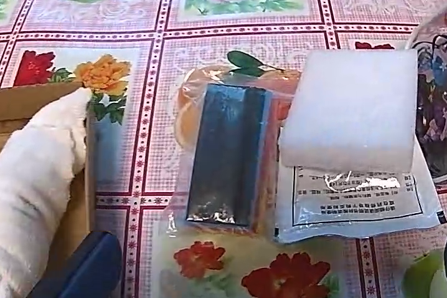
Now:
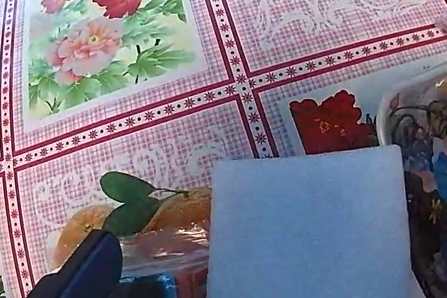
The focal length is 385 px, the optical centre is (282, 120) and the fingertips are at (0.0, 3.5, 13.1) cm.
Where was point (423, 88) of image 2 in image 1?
[432, 23]
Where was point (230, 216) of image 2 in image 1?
[315, 67]
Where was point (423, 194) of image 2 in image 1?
[426, 85]
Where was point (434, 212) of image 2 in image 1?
[431, 94]
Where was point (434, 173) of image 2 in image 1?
[432, 69]
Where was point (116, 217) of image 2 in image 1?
[233, 73]
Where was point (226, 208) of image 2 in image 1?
[313, 64]
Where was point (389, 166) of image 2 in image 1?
[409, 59]
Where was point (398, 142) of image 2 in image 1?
[415, 52]
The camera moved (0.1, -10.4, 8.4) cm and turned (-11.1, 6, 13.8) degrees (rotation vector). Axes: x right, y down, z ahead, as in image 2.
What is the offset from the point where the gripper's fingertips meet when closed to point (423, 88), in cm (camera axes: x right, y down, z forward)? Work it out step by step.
Same point in image 1: (432, 23)
Lens distortion: too large to triangulate
Depth by eye ≈ 12.6 cm
Right of the camera ≈ 4.9 cm
Down from the camera ≈ -1.1 cm
Offset = (right, down, depth) − fingertips = (4.9, -1.1, 12.6) − (0.0, 3.5, 13.1) = (4.9, -4.6, -0.5) cm
Between the fingers? no
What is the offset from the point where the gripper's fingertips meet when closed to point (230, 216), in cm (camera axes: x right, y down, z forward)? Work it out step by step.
Same point in image 1: (315, 67)
Lens distortion: small
Corrected for the turn = (315, 67) rotated by (11.1, -6, -13.8) degrees = (252, -13)
Disparity in y = -13 − 216 = -229 px
Pixels from centre = -13 − 120 = -133 px
Depth = (focal length × move down − pixels from centre × move ahead) / disparity = (385 × (-10.4) − (-133) × 8.4) / (-229) = (-4004 − (-1117.2)) / (-229) = -2886.8 / (-229) = 12.6 cm
Right of the camera = (x − centre x) × depth / focal length = (230 − 282) × 12.6 / 385 = -1.7 cm
Down from the camera = (y − centre y) × depth / focal length = (216 − 120) × 12.6 / 385 = 3.1 cm
Offset = (right, down, depth) − fingertips = (-1.7, 3.1, 12.6) − (0.0, 3.5, 13.1) = (-1.7, -0.4, -0.5) cm
Between the fingers? yes
